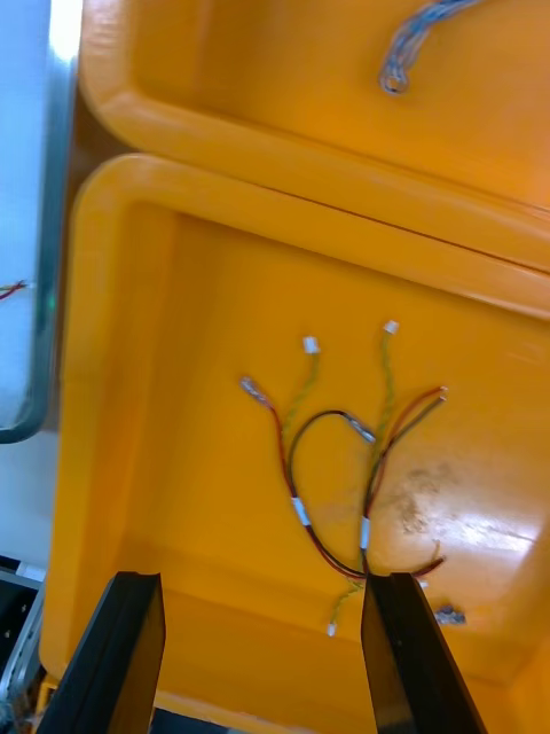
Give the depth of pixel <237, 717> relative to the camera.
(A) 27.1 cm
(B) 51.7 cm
A
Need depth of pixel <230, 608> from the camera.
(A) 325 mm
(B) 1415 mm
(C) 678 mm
A
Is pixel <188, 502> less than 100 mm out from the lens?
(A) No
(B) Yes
A
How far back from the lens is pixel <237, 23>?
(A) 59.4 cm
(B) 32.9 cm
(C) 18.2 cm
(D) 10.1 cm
C
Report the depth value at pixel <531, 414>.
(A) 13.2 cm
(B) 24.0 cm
B
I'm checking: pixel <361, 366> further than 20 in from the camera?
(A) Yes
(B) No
B
